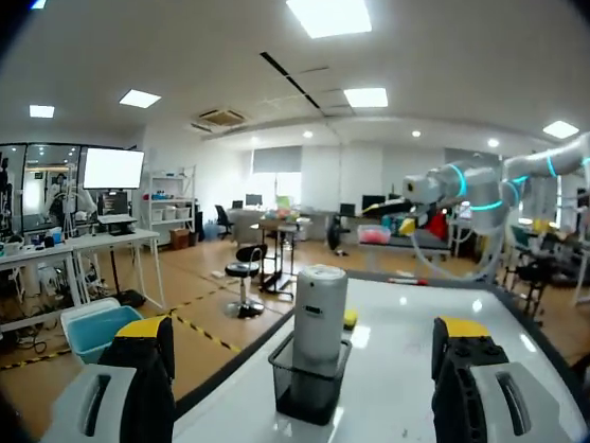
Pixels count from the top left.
depth to the spot at (x=408, y=183)	0.51 m
which farther the spot at (x=331, y=395) or the spot at (x=184, y=242)	the spot at (x=184, y=242)
depth of the spot at (x=234, y=213)	5.23 m
sensor-to-spot at (x=198, y=90) distance	2.69 m
